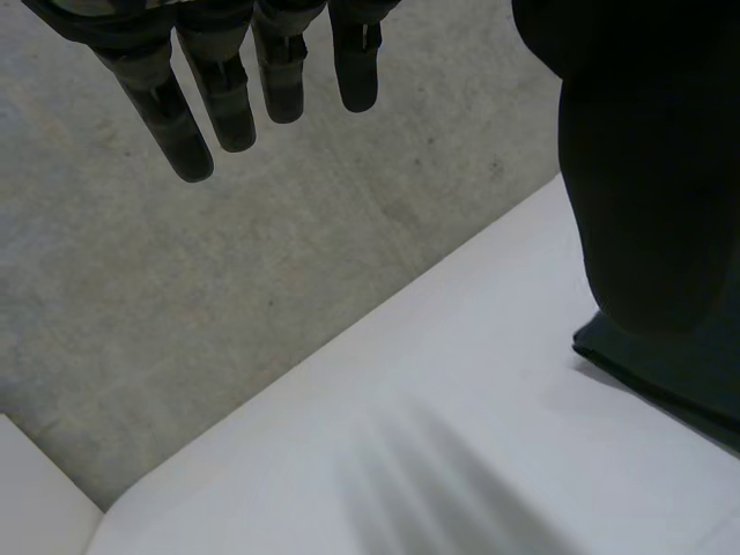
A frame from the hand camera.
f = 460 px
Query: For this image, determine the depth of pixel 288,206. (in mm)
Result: 662 mm
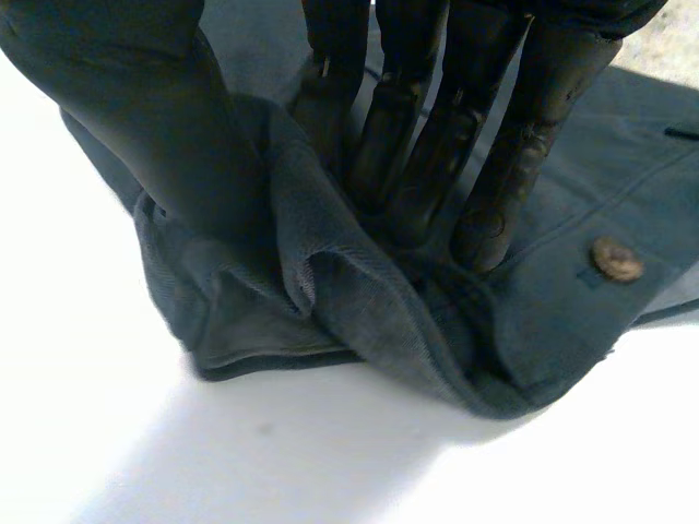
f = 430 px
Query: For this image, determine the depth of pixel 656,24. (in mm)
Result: 574 mm
